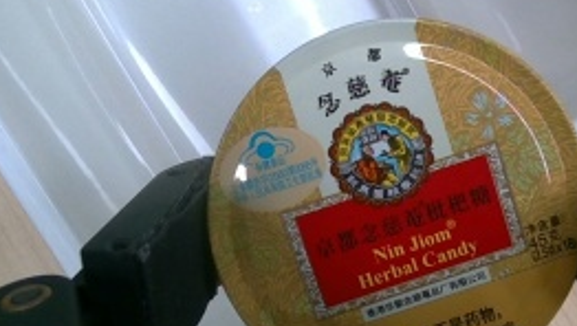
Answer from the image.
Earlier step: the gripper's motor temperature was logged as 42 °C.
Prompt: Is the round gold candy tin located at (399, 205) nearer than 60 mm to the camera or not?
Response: nope

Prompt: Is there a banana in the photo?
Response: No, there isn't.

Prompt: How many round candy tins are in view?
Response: There is one round candy tin in view.

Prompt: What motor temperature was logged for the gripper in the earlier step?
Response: The logged motor temperature was 42 °C.

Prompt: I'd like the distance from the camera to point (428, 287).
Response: 78 mm, roughly.

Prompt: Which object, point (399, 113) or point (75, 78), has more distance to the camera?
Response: Point (75, 78).

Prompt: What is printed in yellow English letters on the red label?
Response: The yellow English letters read "Nin Jiom Herbal Candy".

